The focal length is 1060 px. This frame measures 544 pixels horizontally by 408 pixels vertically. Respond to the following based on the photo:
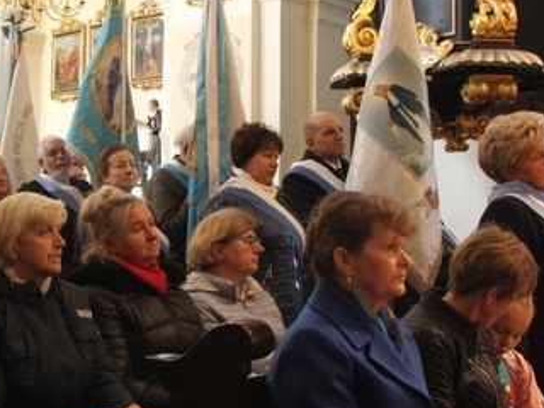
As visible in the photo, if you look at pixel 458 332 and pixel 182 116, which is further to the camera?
pixel 182 116

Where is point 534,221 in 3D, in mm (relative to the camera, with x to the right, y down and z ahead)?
(920, 65, 3926)

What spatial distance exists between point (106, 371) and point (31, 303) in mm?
321

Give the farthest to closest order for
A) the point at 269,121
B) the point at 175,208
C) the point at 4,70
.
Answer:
the point at 4,70 > the point at 269,121 > the point at 175,208

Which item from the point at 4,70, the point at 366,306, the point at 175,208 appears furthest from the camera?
the point at 4,70

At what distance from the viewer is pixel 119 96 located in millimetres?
6944

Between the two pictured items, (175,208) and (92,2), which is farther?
(92,2)

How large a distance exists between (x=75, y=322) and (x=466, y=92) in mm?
3345

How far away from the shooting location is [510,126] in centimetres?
404

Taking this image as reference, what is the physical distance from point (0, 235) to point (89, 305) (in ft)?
1.27

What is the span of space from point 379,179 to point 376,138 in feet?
0.56

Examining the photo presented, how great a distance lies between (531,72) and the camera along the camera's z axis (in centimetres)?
596

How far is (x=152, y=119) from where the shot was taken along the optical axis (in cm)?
1109

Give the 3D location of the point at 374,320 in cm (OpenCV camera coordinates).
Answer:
(25, 28, 264)

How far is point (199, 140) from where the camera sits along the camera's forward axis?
5.73 m

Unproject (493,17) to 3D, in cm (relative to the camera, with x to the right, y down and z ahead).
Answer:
(121, -103, 612)

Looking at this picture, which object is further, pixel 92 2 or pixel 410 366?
pixel 92 2

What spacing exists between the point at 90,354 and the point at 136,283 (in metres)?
0.40

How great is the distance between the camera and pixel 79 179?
22.4 feet

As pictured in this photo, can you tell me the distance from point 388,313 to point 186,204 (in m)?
3.20

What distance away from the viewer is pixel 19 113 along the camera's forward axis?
25.2 feet

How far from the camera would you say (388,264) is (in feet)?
8.73

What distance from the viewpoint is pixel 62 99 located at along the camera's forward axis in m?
14.6
